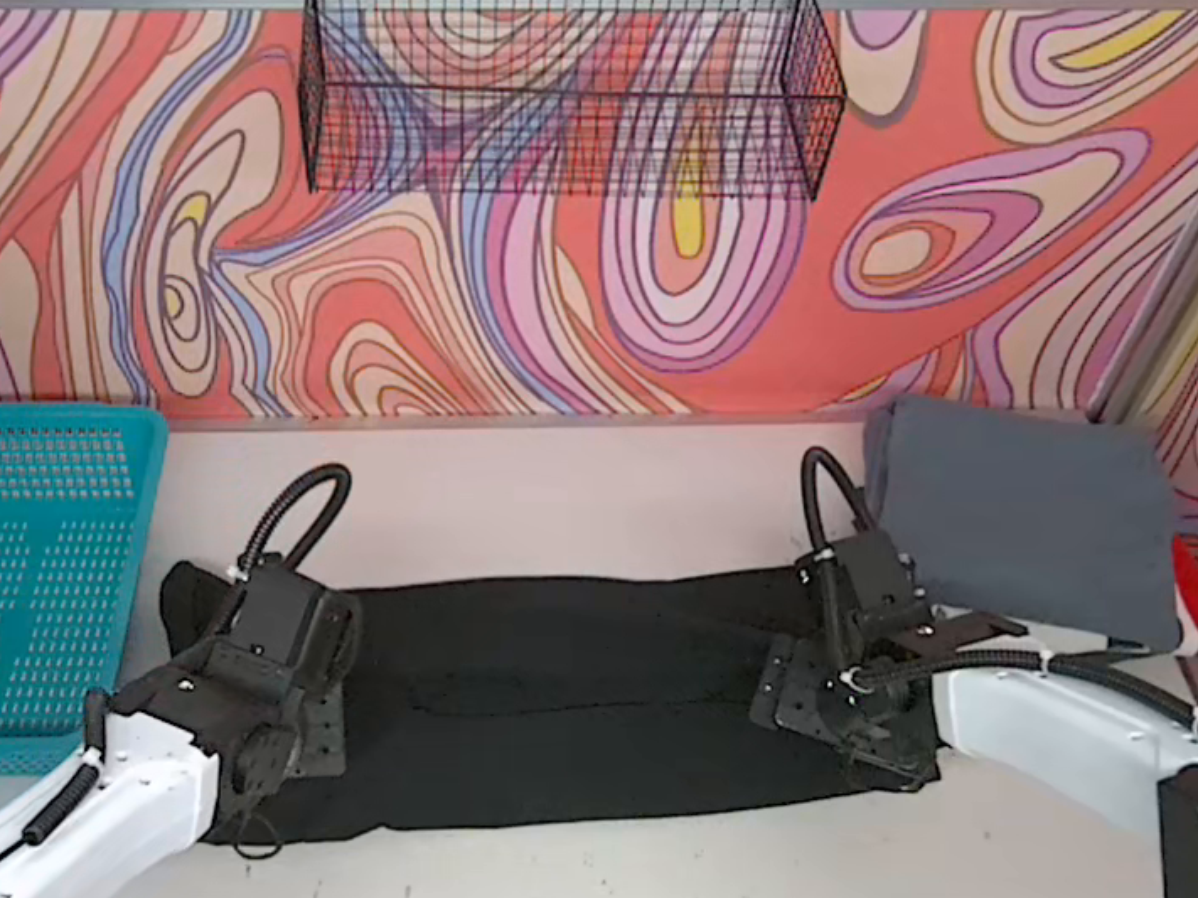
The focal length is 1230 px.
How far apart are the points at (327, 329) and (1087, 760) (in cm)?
82.2
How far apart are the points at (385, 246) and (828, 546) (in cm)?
53.8
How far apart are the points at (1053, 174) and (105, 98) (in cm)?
81.6
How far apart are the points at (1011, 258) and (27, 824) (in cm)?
101.3
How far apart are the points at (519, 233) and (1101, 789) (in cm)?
72.6
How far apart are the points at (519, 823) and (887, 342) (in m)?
0.621
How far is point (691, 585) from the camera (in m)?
1.105
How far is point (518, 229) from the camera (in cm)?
112.7
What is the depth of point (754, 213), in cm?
112.6
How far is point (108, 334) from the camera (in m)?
1.203
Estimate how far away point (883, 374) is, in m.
1.265
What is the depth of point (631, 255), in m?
1.153
